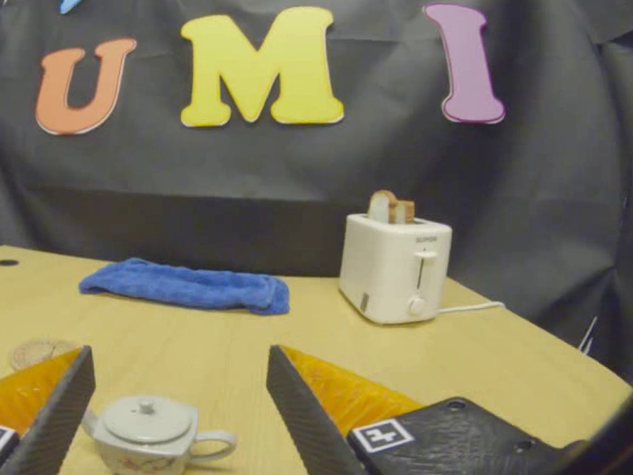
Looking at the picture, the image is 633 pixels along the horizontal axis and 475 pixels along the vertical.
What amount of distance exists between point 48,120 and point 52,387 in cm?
95.5

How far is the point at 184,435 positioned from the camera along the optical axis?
0.168m

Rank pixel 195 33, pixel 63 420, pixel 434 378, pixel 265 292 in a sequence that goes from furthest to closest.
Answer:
pixel 195 33 → pixel 265 292 → pixel 434 378 → pixel 63 420

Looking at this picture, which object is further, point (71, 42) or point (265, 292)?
point (71, 42)

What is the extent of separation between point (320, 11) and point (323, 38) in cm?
8.7

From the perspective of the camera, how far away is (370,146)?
67.1cm

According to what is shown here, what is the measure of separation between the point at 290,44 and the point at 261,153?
28.8 cm

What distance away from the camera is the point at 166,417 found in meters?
0.177

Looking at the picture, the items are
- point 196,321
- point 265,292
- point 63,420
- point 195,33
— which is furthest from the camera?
point 195,33

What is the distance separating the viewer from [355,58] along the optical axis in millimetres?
645

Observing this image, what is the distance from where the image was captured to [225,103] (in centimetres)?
68.7

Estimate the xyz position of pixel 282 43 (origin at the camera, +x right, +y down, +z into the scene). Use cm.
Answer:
(-4.0, -47.4, 65.4)

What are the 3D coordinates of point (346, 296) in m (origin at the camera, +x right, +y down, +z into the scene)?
(0.060, 0.122, 0.638)

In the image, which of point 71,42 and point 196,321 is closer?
point 196,321

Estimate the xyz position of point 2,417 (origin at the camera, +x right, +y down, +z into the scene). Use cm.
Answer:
(-8.2, 6.8, 5.8)

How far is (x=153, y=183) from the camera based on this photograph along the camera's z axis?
0.709 m

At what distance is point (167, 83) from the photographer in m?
0.681

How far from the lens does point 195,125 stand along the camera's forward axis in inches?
27.38

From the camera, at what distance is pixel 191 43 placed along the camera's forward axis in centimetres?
66.8

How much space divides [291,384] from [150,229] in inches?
27.84

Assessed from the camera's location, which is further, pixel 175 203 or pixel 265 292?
pixel 175 203

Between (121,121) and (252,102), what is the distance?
33.2 cm

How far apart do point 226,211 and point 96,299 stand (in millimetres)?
340
